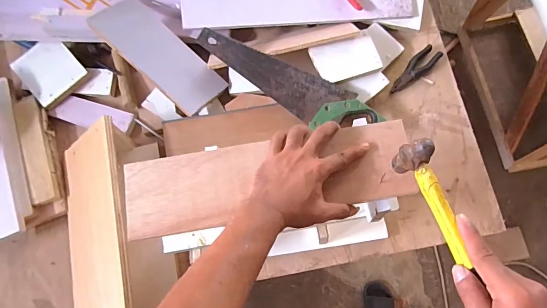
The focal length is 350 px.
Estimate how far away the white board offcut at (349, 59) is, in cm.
78.1
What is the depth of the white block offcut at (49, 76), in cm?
80.8
